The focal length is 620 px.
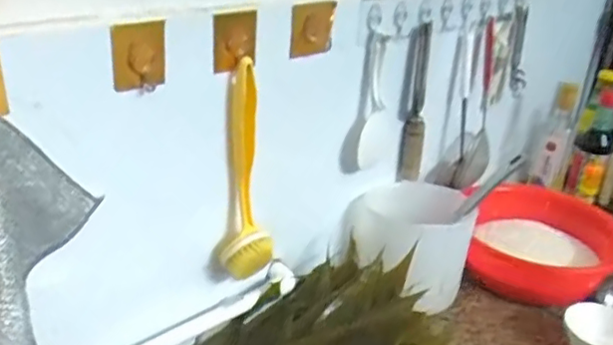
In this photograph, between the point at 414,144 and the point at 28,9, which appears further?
the point at 414,144

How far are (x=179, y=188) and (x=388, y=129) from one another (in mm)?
329

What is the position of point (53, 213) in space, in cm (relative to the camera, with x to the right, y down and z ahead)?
(-23.3, 3.8, 56.8)

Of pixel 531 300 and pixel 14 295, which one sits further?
pixel 531 300

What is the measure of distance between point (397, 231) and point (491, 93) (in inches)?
17.87

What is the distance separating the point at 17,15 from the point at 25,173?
0.444 ft

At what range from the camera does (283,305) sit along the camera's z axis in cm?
82.9

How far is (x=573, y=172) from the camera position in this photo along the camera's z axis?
1249mm

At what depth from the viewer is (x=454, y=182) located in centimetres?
115.4

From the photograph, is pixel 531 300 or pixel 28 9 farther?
pixel 531 300

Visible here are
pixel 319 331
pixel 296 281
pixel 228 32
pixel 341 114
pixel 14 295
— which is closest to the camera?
pixel 14 295

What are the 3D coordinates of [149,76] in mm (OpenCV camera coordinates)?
(-154, -94, 602)

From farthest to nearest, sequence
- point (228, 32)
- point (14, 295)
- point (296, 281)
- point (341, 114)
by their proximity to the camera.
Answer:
point (341, 114)
point (296, 281)
point (228, 32)
point (14, 295)

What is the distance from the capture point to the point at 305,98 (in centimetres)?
94.6

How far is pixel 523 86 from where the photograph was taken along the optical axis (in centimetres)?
123.7

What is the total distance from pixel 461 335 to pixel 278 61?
1.603ft

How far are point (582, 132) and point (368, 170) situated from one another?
560mm

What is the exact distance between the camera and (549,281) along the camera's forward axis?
939mm

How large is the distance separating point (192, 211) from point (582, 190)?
84.8 centimetres

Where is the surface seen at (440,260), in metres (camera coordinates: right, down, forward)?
(0.206, 0.136, 0.949)

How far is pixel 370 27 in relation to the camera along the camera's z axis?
0.848m

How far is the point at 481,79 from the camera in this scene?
3.771ft

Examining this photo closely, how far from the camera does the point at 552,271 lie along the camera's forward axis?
931 mm
